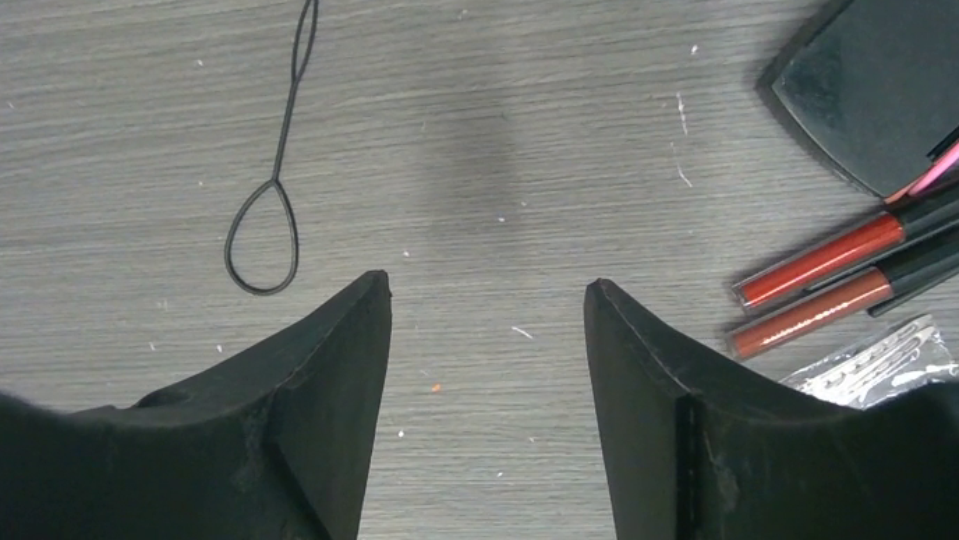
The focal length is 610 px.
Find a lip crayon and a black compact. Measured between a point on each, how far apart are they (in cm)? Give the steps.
Lip crayon: at (912, 267), depth ≈ 23.2 cm
Black compact: at (896, 70), depth ≈ 21.2 cm
Gap in the image plane ≈ 7.4 cm
Depth gap = 23.2 − 21.2 = 2.0 cm
Distance = √(gap in the image plane² + depth gap²) = √(7.4² + 2.0²) = 7.7 cm
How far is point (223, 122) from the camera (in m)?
0.264
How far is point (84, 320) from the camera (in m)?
0.289
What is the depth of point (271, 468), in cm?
7.1
